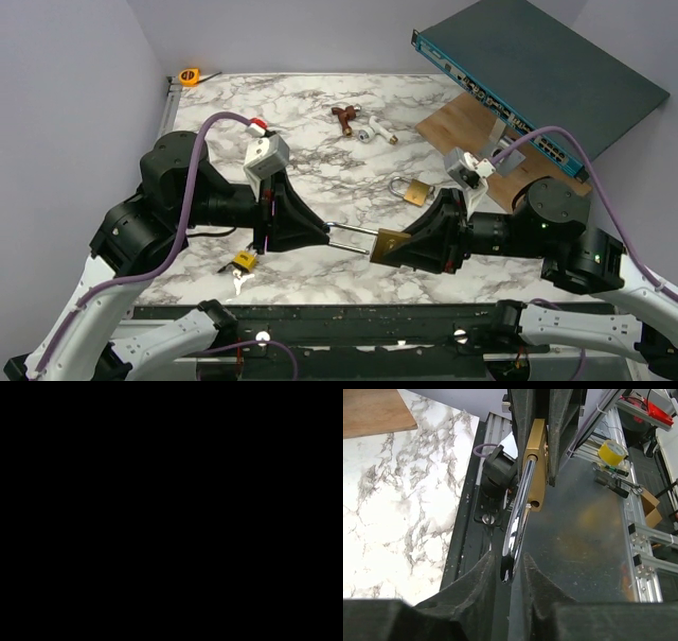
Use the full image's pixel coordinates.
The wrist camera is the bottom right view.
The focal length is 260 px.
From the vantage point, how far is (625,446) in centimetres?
105.7

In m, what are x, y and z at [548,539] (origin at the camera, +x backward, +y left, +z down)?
(-0.676, -0.100, 0.065)

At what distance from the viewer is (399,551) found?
1.728ft

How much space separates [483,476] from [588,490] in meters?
0.366

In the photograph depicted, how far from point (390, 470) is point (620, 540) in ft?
2.202

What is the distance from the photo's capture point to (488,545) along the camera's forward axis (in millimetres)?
605

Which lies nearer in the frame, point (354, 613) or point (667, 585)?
point (354, 613)

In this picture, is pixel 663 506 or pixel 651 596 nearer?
pixel 651 596

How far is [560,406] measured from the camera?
0.190 m

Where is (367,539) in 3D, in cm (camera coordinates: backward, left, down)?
(-51.7, 28.7, 4.9)

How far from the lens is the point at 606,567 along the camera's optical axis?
27.62 inches

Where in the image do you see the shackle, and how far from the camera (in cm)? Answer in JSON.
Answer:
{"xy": [516, 523], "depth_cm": 13.7}

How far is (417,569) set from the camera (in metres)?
0.522

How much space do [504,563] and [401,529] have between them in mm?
480

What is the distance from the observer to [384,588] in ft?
1.583

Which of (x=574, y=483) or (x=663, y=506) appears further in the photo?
(x=663, y=506)

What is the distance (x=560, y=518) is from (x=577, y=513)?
2.86 inches

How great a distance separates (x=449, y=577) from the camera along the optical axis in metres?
0.538
